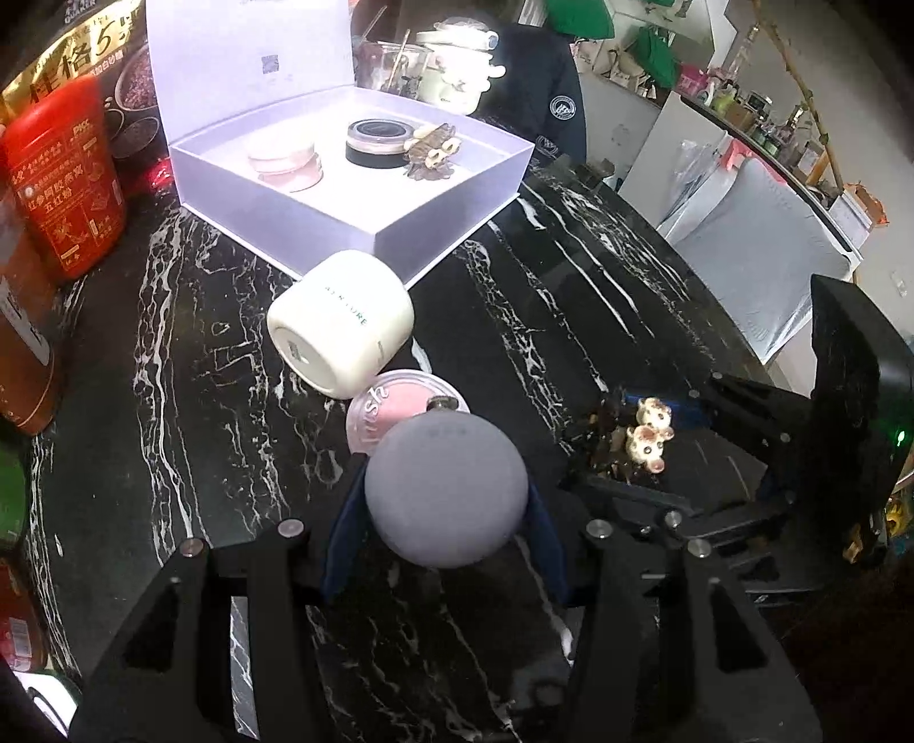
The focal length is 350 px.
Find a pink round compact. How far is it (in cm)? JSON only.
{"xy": [398, 395], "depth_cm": 15.8}
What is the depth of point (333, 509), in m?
0.09
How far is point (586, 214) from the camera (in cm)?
32.9
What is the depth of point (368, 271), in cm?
13.2
